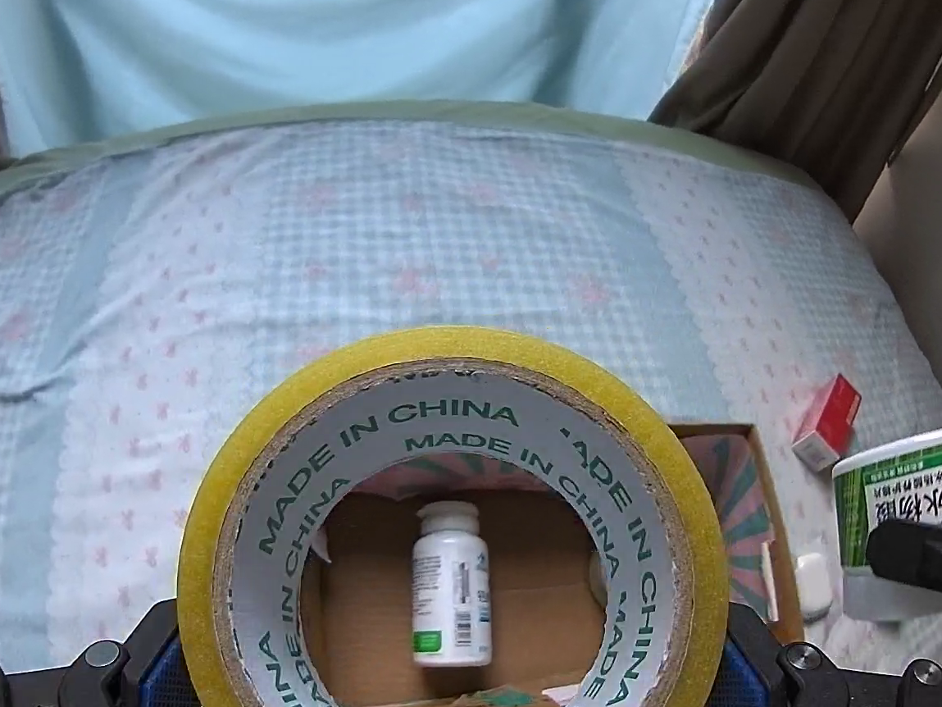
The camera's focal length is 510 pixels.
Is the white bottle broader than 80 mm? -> no
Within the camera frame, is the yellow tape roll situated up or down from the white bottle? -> up
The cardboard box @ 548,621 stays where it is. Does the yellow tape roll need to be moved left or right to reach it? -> right
